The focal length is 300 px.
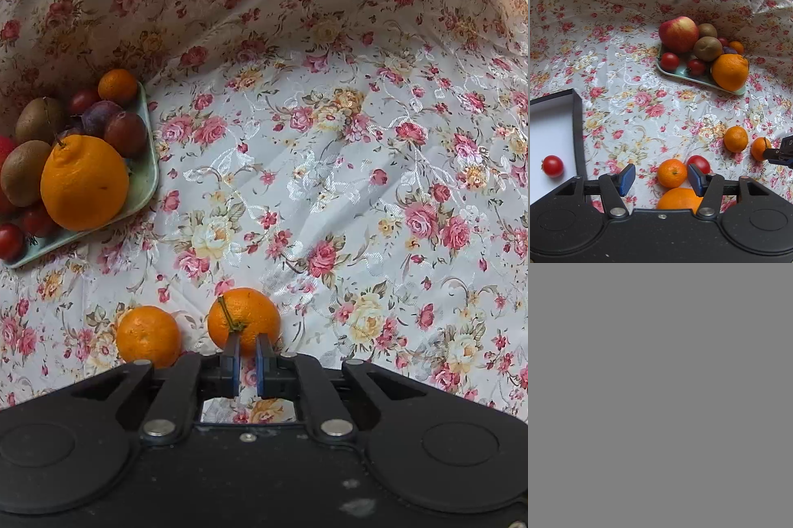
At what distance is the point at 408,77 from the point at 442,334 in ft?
0.748

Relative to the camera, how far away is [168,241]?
0.676 feet

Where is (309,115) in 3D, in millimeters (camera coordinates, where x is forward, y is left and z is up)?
(218, -37, 117)

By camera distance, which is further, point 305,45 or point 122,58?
point 305,45

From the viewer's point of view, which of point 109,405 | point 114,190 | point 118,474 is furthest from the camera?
point 114,190

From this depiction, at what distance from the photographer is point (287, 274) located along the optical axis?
0.650 ft

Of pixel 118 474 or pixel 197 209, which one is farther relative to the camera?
pixel 197 209

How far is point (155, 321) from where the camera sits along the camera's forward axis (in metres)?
0.171

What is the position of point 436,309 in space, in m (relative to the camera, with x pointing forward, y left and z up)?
(0.187, -0.121, -0.032)

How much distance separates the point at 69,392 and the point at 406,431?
0.082 m

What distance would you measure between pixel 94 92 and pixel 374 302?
29.1 centimetres

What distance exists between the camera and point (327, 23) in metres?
0.209

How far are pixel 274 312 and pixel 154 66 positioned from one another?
23.7cm

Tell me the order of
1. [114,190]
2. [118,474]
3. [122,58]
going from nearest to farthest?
1. [118,474]
2. [114,190]
3. [122,58]

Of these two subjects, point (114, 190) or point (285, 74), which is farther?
point (285, 74)

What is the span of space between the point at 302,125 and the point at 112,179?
145 millimetres

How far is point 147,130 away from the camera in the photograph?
21.3 centimetres

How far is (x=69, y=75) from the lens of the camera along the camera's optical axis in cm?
19.5

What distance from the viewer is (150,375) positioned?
0.269 ft

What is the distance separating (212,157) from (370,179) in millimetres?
118

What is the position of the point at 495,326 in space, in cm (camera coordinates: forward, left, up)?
(18.1, -17.9, -4.7)

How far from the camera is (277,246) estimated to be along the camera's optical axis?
20.0 cm

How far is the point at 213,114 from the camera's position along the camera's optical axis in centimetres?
22.4
